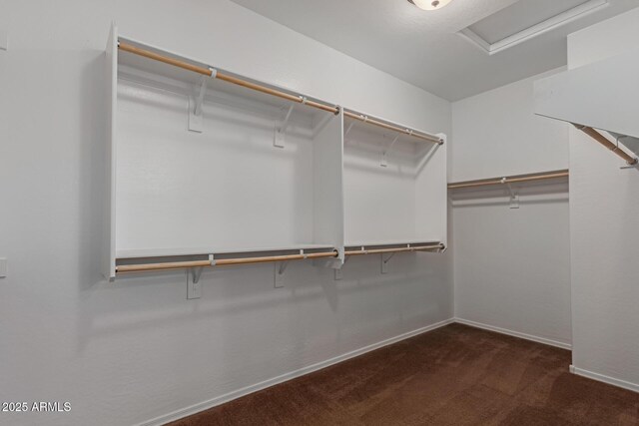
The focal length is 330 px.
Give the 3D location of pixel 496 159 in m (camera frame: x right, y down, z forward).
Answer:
(1.94, -0.59, 3.59)

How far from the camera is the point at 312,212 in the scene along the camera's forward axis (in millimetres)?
2598

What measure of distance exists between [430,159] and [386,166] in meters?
0.47

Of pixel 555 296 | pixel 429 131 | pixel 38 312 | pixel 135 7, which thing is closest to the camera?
pixel 38 312

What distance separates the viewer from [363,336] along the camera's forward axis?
2924mm

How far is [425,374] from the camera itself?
252cm

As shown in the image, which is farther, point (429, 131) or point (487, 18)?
point (429, 131)

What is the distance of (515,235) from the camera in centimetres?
342

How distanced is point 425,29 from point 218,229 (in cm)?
214

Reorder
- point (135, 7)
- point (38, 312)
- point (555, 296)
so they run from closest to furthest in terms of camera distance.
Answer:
point (38, 312) → point (135, 7) → point (555, 296)

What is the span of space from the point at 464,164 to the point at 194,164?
3103 mm

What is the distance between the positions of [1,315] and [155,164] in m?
0.99

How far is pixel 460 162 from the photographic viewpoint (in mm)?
3904

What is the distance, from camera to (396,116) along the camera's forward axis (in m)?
3.34

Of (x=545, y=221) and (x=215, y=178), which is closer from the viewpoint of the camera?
(x=215, y=178)

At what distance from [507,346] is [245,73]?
10.8 feet

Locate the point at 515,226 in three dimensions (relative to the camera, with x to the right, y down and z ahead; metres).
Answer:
(2.05, 0.15, 3.42)

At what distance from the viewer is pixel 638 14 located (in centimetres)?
231

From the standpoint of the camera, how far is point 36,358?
155 centimetres

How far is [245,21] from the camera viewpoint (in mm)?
2260

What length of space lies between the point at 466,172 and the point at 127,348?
3659 mm

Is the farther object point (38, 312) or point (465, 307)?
point (465, 307)

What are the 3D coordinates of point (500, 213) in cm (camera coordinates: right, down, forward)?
(196, 1, 354)
